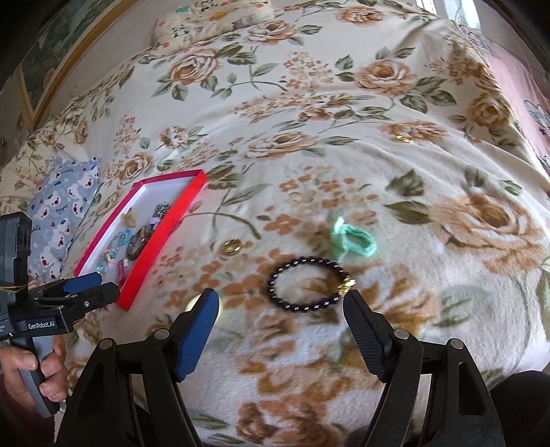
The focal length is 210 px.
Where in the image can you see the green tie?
(354, 238)

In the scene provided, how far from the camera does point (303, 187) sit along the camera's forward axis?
28.1 centimetres

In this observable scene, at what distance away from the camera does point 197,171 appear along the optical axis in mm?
383

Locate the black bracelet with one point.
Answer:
[299, 262]

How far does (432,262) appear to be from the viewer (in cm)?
14.8

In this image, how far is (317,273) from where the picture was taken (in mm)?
182

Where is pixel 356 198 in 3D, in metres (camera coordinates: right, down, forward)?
(0.091, -0.044, 0.235)

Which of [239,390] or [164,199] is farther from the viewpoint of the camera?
[164,199]

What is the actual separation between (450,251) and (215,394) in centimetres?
23.8

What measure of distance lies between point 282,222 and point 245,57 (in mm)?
564

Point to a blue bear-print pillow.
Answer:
(58, 220)

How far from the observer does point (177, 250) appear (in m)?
0.267

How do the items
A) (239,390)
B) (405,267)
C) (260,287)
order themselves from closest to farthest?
(239,390)
(405,267)
(260,287)

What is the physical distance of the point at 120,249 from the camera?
0.316m

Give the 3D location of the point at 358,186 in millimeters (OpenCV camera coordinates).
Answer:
(100, -62, 249)

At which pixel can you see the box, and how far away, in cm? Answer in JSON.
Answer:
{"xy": [161, 237], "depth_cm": 28.7}

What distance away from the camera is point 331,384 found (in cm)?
11.6

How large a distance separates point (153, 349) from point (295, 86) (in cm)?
64.3

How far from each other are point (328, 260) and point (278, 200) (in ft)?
0.408

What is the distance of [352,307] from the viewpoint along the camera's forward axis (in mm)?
96

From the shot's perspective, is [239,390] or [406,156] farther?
[406,156]
